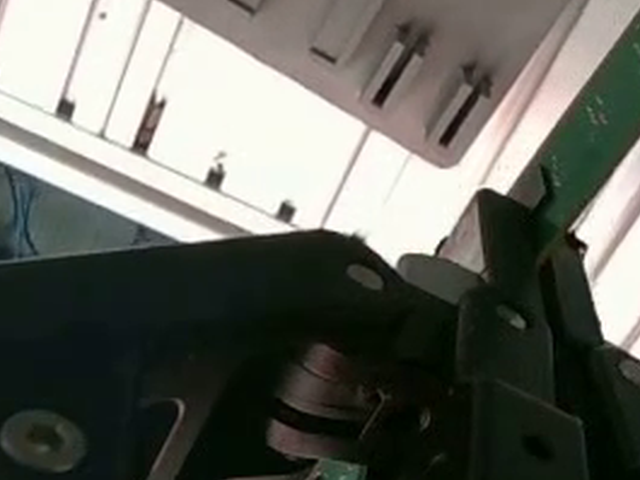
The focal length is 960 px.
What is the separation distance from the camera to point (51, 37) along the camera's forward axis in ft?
1.601

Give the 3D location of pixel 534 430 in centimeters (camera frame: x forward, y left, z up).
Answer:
(9.5, -2.2, -2.0)

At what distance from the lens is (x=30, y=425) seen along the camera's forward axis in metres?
0.079

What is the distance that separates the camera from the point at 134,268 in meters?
0.102

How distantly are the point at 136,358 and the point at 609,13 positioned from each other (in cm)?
40.1

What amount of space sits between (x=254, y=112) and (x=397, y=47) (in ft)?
0.294

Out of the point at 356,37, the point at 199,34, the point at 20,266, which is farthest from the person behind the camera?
the point at 199,34

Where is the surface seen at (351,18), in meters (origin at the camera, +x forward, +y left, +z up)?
(0.447, -0.016, 0.101)

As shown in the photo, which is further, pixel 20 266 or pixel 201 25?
pixel 201 25

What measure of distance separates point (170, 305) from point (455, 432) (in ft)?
0.104

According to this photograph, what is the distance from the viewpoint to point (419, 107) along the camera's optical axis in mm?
465

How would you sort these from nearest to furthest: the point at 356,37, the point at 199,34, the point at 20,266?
1. the point at 20,266
2. the point at 356,37
3. the point at 199,34

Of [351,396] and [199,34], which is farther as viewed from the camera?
[199,34]

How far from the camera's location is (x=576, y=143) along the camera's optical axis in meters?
0.166

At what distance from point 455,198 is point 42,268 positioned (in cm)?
41.0

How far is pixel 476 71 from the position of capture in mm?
456

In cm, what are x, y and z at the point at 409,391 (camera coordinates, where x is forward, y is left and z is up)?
(11.7, -1.1, -1.9)

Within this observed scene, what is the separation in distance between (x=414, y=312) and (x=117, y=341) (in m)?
0.041

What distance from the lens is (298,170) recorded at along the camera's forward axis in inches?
19.68

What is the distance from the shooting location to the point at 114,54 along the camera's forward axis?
48.9 cm

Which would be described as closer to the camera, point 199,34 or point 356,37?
point 356,37

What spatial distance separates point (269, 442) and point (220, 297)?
0.069 feet

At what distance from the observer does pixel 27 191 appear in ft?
4.852
